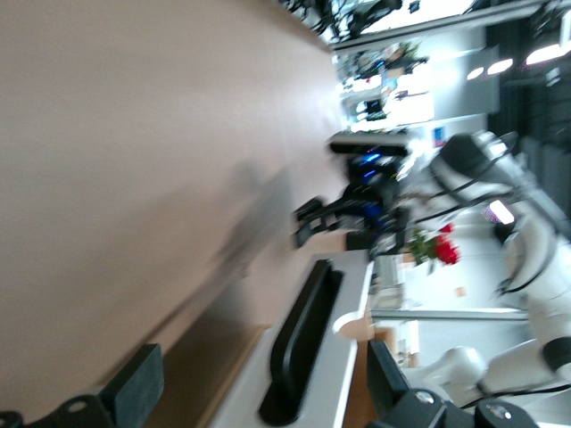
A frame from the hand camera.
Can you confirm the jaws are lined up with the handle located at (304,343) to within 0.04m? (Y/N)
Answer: N
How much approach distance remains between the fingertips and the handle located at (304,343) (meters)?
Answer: About 0.136m
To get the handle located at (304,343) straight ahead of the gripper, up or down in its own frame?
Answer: Down
